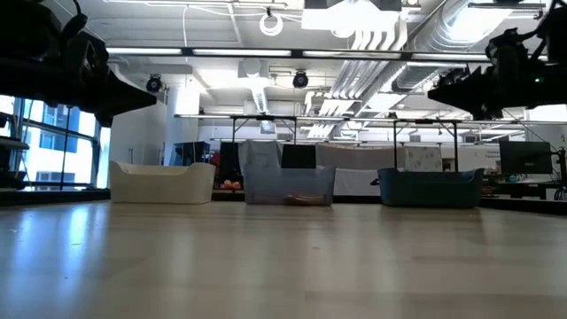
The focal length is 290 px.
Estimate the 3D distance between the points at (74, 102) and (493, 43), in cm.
61.9
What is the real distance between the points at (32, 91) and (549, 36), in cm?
73.1
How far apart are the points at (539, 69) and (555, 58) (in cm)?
4.0
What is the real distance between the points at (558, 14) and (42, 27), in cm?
72.8
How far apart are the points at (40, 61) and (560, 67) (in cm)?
71.5
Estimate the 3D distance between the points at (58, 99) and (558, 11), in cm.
71.6
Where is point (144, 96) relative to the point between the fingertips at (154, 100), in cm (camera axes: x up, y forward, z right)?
0.5, -1.1, -1.0
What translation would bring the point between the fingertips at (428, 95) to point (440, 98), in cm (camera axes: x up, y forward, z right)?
-0.9, -1.7, 1.2
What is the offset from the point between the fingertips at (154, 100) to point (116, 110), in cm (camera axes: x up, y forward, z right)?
-1.8, -1.7, -5.1
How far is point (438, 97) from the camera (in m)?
0.471
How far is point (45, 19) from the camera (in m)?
0.414
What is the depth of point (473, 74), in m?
0.438
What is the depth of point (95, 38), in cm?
42.9
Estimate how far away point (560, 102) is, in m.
0.409
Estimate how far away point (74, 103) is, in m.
0.415
